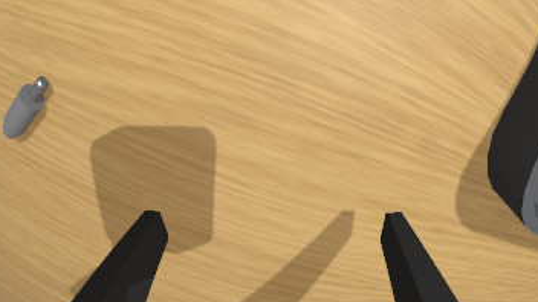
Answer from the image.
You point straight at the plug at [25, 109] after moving 92 millimetres to the left and 42 millimetres up.
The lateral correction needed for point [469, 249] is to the right.
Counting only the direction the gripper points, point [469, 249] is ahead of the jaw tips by 20 millimetres.
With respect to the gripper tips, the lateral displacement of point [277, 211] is 1 millimetre to the right.
